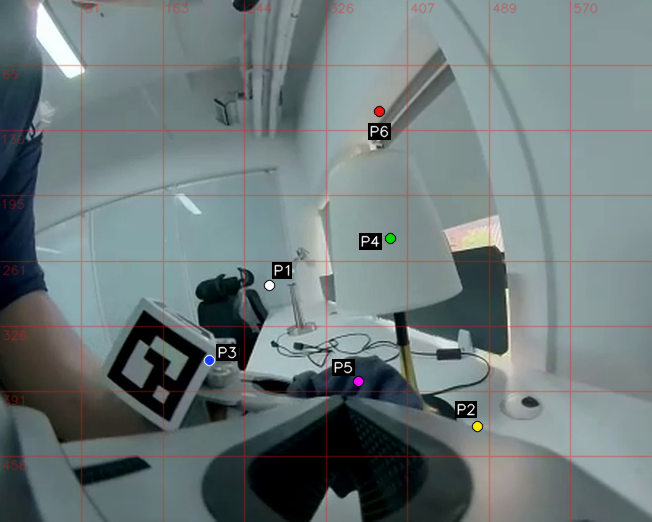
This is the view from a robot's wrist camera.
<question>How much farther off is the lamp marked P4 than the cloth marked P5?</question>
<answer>4.8 cm</answer>
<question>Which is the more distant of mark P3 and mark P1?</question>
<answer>mark P1</answer>
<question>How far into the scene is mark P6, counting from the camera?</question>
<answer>100.6 cm</answer>
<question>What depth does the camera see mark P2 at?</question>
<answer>22.1 cm</answer>
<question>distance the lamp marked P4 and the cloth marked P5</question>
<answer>13.6 cm</answer>
